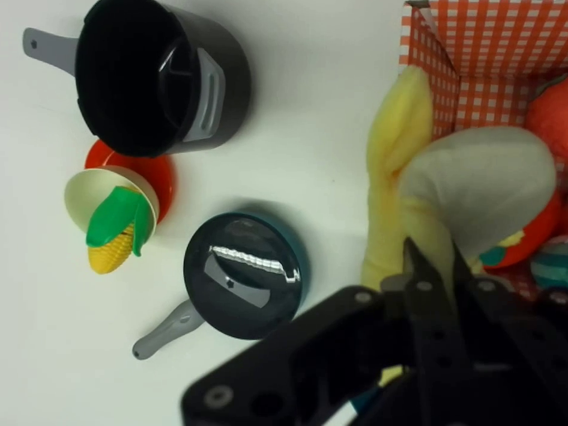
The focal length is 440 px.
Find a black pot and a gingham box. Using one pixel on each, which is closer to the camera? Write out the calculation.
Black pot: at (156, 63), depth ≈ 38.9 cm
Gingham box: at (492, 43), depth ≈ 27.9 cm
Depths: 27.9 < 38.9
Closer to the camera: gingham box
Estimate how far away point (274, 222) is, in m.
0.382
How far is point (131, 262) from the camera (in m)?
0.449
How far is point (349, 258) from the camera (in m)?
0.389
